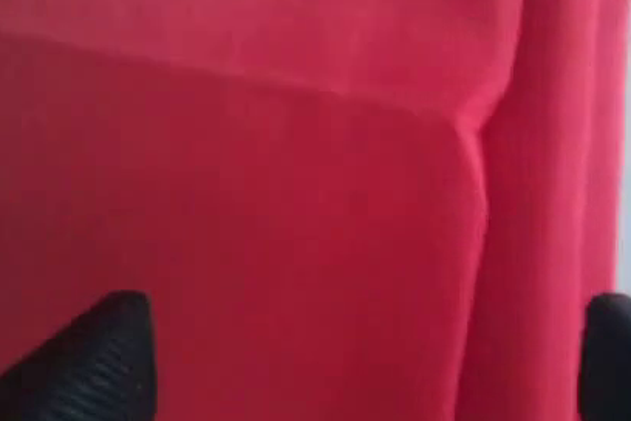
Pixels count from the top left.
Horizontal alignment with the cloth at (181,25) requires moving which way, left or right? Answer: left
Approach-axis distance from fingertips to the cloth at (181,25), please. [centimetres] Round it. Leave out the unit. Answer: 8
